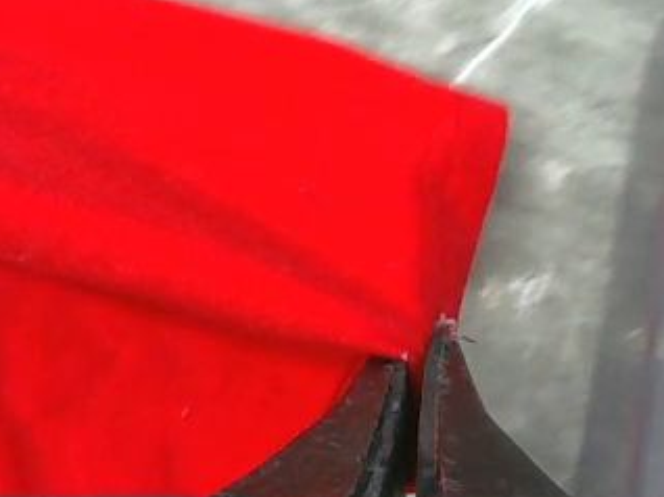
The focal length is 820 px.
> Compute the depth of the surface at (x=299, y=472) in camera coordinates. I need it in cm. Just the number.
8.7
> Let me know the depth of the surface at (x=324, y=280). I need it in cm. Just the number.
19.4
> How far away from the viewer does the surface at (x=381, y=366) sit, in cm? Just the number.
12.7
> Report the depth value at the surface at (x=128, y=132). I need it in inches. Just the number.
7.8
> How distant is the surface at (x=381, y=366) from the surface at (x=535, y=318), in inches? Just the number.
3.9
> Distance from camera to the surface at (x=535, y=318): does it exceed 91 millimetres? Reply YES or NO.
YES
